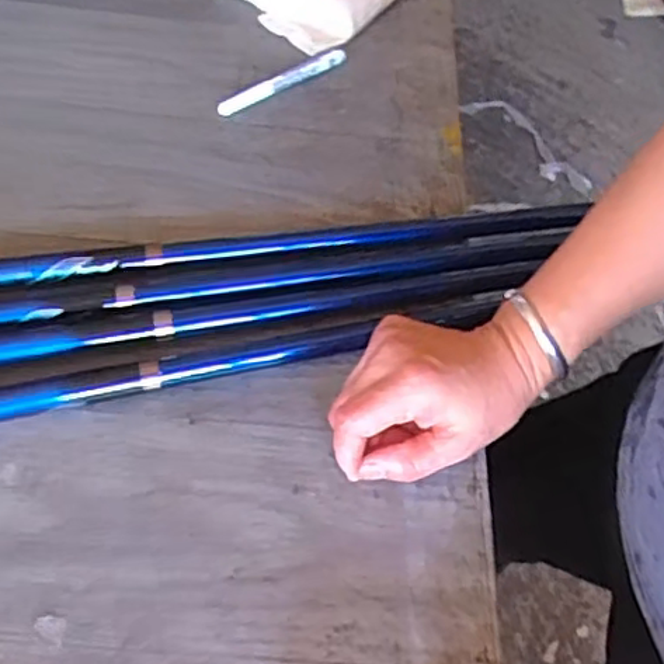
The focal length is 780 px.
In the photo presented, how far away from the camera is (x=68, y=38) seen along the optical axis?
2.077 ft

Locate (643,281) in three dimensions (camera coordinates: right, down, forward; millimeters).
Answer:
(160, -27, 406)

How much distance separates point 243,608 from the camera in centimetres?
39.9

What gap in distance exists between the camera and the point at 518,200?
5.517 ft

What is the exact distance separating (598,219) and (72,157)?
359 millimetres

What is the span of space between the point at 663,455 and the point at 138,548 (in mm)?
266

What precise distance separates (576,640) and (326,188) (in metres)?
0.906

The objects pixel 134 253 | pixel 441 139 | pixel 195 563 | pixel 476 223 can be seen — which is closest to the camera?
pixel 195 563

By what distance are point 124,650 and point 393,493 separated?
159 millimetres

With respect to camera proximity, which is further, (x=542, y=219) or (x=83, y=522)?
(x=542, y=219)

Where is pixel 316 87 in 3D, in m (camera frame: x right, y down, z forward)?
(-0.013, -0.198, 0.623)

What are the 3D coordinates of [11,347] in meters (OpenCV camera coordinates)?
(-0.184, 0.008, 0.448)

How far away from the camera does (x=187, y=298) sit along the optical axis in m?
0.479

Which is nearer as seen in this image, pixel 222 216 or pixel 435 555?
pixel 435 555

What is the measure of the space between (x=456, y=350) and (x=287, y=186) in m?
0.199

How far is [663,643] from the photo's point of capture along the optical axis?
36.5cm

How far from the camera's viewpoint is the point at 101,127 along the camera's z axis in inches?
22.64

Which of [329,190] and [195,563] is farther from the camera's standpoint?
[329,190]

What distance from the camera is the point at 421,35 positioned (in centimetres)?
68.0

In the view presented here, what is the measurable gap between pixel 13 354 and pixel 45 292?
0.045m

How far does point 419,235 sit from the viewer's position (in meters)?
0.535

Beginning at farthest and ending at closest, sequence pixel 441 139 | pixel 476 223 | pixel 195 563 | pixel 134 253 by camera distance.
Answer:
pixel 441 139 > pixel 476 223 > pixel 134 253 > pixel 195 563

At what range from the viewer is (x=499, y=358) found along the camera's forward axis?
434 millimetres
